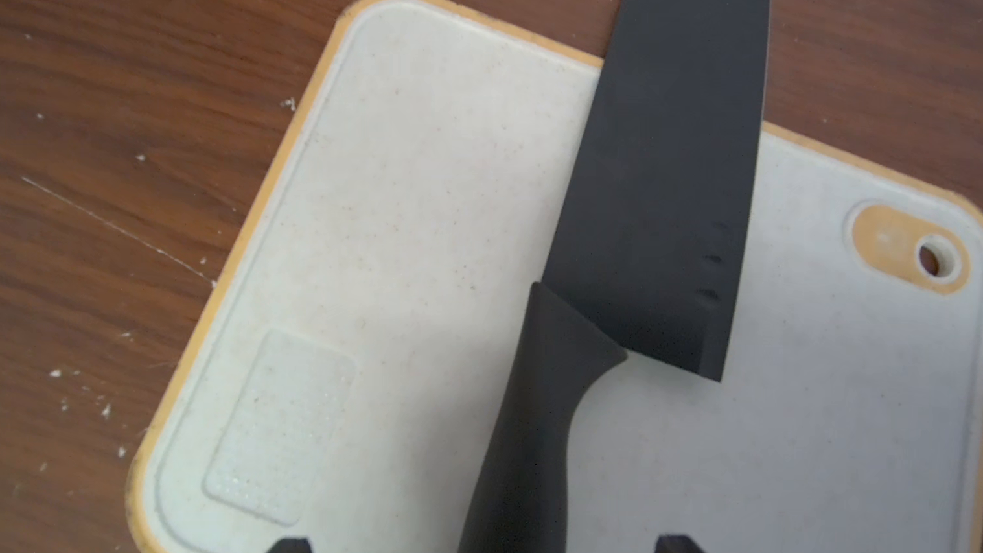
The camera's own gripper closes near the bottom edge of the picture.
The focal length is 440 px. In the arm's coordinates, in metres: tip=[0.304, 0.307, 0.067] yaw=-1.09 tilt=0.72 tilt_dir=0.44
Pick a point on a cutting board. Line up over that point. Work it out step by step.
Cutting board: at (816, 464)
Going straight down, the gripper lands at: (462, 507)
Error right in the picture ≈ 0.119 m
Error up in the picture ≈ 0.012 m
Picture right, in the arm's axes = (cos(yaw), sin(yaw)) = (cos(-1.09), sin(-1.09)) = (0.462, -0.887)
Picture up, in the arm's axes = (-sin(yaw), cos(yaw)) = (0.887, 0.462)
Move = error right × picture right + error up × picture up = 0.119 × (0.462, -0.887) + 0.012 × (0.887, 0.462) = (0.066, -0.100) m
New position = tip + move = (0.304, 0.307) + (0.066, -0.100) = (0.370, 0.207) m
Distance to move = √(0.066² + (-0.100)²) = 0.120 m
Lined up before the move (within 0.02 m)? 0.120 ≥ 0.02, so no
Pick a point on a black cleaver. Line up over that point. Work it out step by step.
Black cleaver: at (635, 288)
Going straight down, the gripper lands at: (462, 507)
Error right in the picture ≈ 0.060 m
Error up in the picture ≈ 0.067 m
Picture right, in the arm's axes = (cos(yaw), sin(yaw)) = (cos(-1.09), sin(-1.09)) = (0.462, -0.887)
Picture up, in the arm's axes = (-sin(yaw), cos(yaw)) = (0.887, 0.462)
Move = error right × picture right + error up × picture up = 0.060 × (0.462, -0.887) + 0.067 × (0.887, 0.462) = (0.087, -0.022) m
New position = tip + move = (0.304, 0.307) + (0.087, -0.022) = (0.391, 0.285) m
Distance to move = √(0.087² + (-0.022)²) = 0.090 m
Lined up before the move (within 0.02 m)? 0.090 ≥ 0.02, so no
